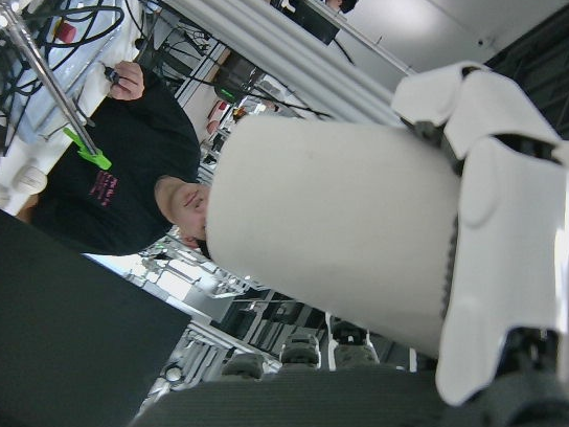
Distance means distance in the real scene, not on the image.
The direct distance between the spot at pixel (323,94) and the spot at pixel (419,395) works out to 20.1 in.
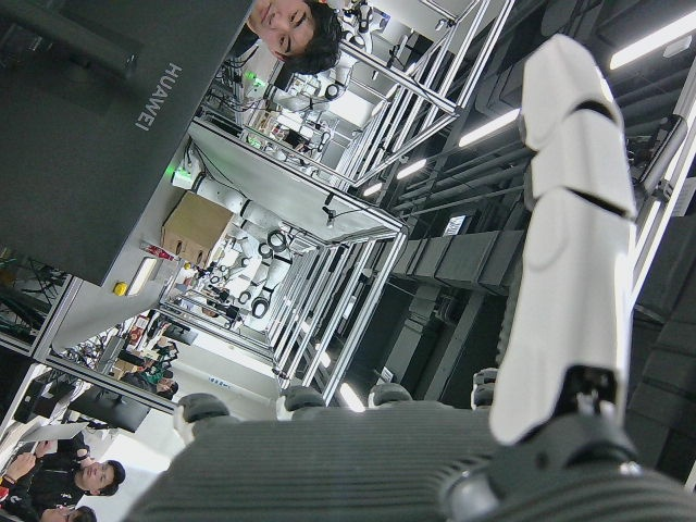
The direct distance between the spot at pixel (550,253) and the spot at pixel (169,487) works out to 3.2 in.
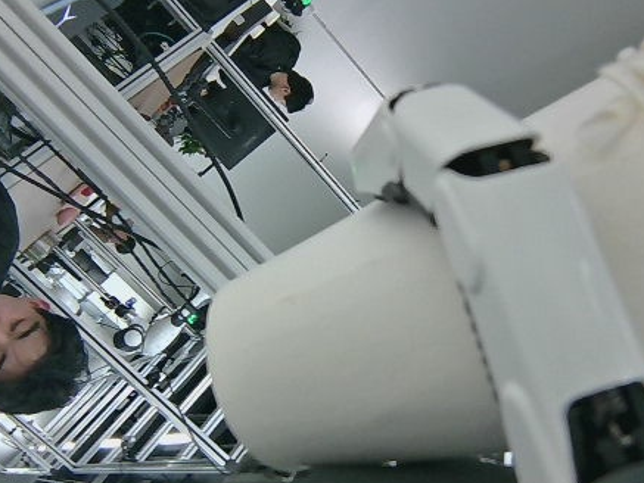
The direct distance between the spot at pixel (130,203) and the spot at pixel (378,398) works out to 18.3 in.
